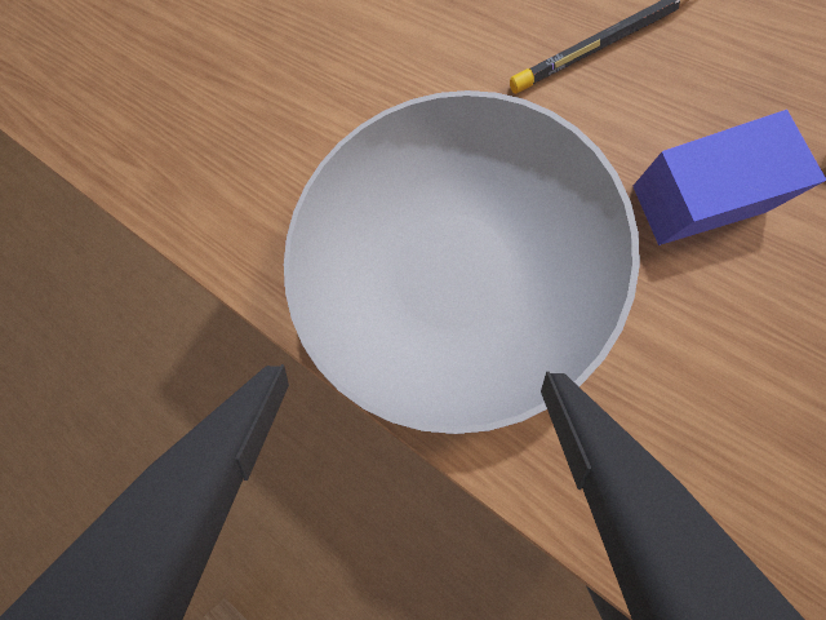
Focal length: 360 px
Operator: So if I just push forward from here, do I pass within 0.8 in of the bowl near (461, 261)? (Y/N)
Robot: N
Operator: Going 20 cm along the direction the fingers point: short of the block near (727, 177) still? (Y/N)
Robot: N
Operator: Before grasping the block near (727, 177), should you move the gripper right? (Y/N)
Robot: Y
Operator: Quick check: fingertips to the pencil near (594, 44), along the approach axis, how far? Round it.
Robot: around 20 cm
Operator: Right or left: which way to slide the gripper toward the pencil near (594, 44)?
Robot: right
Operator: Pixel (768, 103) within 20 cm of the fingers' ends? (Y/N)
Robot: N
